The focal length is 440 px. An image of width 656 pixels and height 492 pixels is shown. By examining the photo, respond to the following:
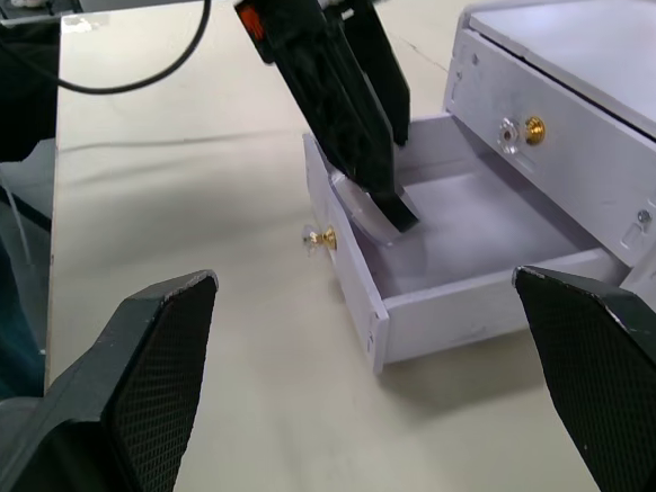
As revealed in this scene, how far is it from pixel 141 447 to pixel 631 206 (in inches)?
7.59

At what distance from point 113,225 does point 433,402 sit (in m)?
0.23

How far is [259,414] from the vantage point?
0.679ft

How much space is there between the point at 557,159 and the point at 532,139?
0.02 m

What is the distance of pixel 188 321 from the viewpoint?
8.3 centimetres

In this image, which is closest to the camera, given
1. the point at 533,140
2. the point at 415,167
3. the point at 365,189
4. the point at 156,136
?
the point at 365,189

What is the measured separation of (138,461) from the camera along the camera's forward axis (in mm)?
61

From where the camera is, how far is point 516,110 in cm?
22.4

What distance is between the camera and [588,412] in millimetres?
77

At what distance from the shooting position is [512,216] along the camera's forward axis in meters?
0.28

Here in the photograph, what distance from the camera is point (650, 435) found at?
0.06m

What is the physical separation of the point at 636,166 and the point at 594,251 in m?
0.04

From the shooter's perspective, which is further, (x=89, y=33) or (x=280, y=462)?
(x=89, y=33)

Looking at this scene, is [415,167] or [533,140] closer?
[533,140]

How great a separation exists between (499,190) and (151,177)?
25.5cm

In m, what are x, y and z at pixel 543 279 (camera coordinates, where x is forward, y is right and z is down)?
(0.090, 0.044, 0.007)

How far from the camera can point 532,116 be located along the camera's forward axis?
0.21 meters

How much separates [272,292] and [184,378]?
7.08 inches

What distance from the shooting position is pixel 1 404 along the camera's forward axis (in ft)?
1.04

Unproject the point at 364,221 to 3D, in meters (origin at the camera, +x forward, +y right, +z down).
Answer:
(0.235, 0.020, -0.013)

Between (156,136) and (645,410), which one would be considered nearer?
(645,410)

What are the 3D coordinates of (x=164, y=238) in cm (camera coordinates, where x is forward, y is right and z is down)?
(29.3, -10.8, -0.5)

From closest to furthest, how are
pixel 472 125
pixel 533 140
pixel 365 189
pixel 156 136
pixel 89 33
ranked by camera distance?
pixel 365 189 → pixel 533 140 → pixel 472 125 → pixel 156 136 → pixel 89 33
